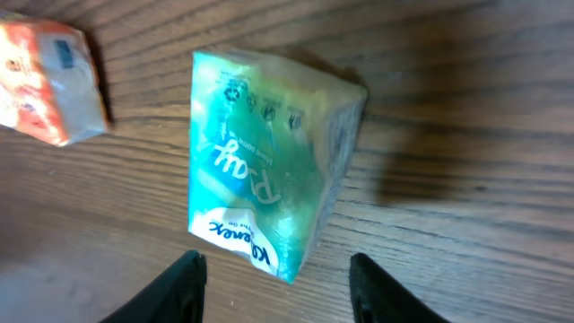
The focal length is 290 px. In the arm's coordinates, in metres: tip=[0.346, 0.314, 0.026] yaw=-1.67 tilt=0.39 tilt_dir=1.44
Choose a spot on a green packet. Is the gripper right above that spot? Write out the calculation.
Green packet: pixel (275, 110)
Going straight down, the gripper lands at: (283, 267)
Offset right in the picture ≈ -0.001 m
Offset up in the picture ≈ 0.052 m
Picture right, in the arm's axes = (cos(yaw), sin(yaw)) = (cos(-1.67), sin(-1.67)) = (-0.099, -0.995)
Picture up, in the arm's axes = (-sin(yaw), cos(yaw)) = (0.995, -0.099)
Move = offset right · picture right + offset up · picture up = -0.001 · (-0.099, -0.995) + 0.052 · (0.995, -0.099) = (0.052, -0.004) m
Goal = tip + move = (0.346, 0.314) + (0.052, -0.004) = (0.398, 0.310) m
Length of the move = √(0.052² + (-0.004)²) = 0.052 m
Lined up (within 0.02 m)? 0.052 ≥ 0.02, so no
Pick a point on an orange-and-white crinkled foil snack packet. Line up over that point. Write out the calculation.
Orange-and-white crinkled foil snack packet: pixel (52, 109)
Going straight down, the gripper lands at: (283, 267)
Offset right in the picture ≈ -0.113 m
Offset up in the picture ≈ 0.040 m
Picture right, in the arm's axes = (cos(yaw), sin(yaw)) = (cos(-1.67), sin(-1.67)) = (-0.099, -0.995)
Picture up, in the arm's axes = (-sin(yaw), cos(yaw)) = (0.995, -0.099)
Move = offset right · picture right + offset up · picture up = -0.113 · (-0.099, -0.995) + 0.040 · (0.995, -0.099) = (0.051, 0.108) m
Goal = tip + move = (0.346, 0.314) + (0.051, 0.108) = (0.397, 0.422) m
Length of the move = √(0.051² + 0.108²) = 0.119 m
Lined up already (within 0.02 m)? 0.119 ≥ 0.02, so no
